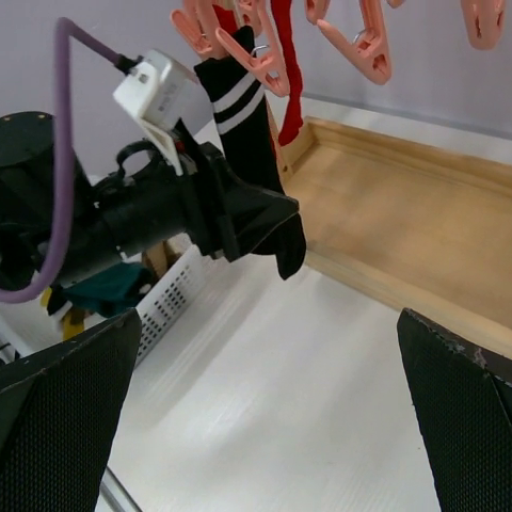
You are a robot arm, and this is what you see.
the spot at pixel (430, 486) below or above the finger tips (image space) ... below
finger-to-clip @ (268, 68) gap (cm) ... 23.1
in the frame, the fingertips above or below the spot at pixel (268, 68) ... below
